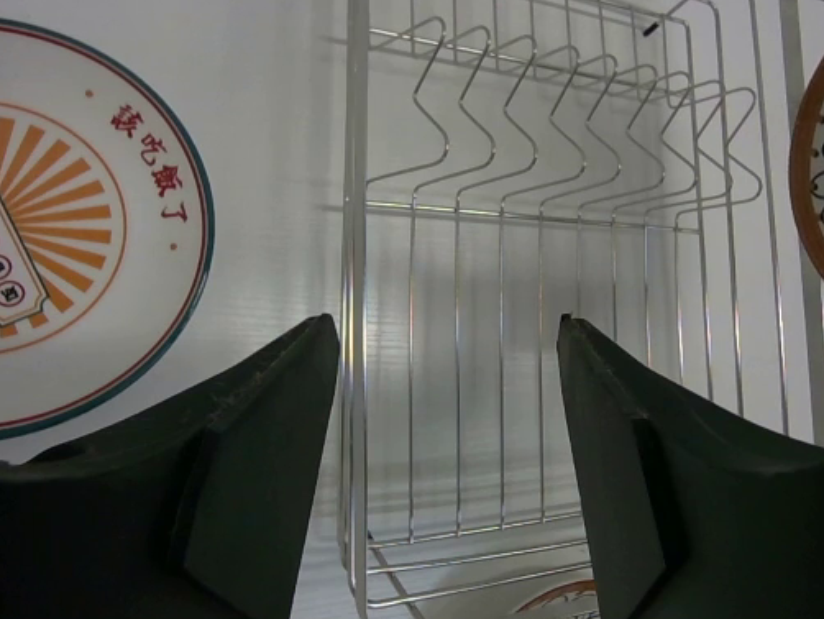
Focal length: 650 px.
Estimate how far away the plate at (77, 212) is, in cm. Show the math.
Physical size ~ 19.2 cm
Edge pixels: (77, 41), (77, 414)
Apparent size = 414 - 41 = 373 px
Depth = focal length * physical size / apparent size = 650 * 19.2 / 373 = 33.5 cm
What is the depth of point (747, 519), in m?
0.049
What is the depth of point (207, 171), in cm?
35.7
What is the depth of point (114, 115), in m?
0.338
